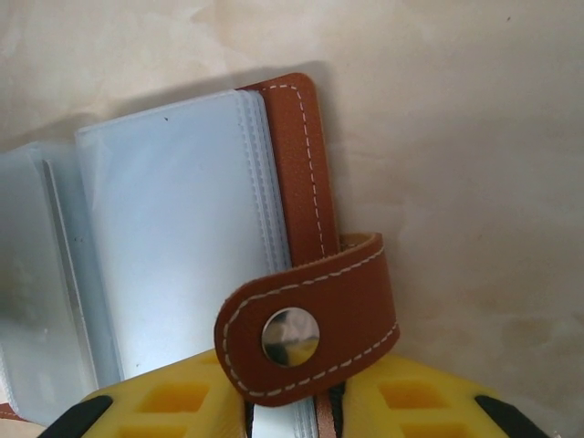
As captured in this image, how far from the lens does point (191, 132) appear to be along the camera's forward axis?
0.09 metres

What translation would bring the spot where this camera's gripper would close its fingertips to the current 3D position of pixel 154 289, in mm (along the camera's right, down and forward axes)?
(-39, -17, 7)

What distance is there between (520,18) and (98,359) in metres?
0.14

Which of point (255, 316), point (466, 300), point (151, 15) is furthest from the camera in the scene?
point (151, 15)

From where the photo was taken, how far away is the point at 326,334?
0.212 ft

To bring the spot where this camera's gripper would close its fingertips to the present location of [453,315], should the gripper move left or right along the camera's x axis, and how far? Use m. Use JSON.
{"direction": "right", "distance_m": 0.037}

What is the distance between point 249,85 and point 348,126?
0.03 metres

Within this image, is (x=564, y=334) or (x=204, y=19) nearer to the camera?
(x=564, y=334)

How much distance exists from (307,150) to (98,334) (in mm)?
88

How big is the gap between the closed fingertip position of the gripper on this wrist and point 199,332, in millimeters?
26

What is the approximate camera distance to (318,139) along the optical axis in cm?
8.4

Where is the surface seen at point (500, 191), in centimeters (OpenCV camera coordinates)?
(4.5, -0.7, 7.7)

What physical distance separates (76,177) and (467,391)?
0.12m

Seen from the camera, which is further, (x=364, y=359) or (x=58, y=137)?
(x=58, y=137)

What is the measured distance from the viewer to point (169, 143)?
0.302 feet

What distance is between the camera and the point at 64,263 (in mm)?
110

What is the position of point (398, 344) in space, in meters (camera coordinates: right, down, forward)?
(0.026, 0.030, 0.089)

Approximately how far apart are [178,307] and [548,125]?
97 millimetres

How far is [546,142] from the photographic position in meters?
0.07

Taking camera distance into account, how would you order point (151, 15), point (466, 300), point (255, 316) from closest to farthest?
point (255, 316), point (466, 300), point (151, 15)

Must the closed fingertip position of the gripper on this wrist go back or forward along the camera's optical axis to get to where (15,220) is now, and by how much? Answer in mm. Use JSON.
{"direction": "forward", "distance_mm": 22}

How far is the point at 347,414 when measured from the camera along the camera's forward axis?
0.07 m

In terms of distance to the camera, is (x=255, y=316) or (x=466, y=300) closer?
(x=255, y=316)

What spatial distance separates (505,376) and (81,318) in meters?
0.12

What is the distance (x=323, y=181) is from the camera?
84 millimetres

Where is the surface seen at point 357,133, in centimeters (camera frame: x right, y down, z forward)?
(1.6, -2.2, 8.7)

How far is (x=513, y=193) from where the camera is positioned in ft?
0.25
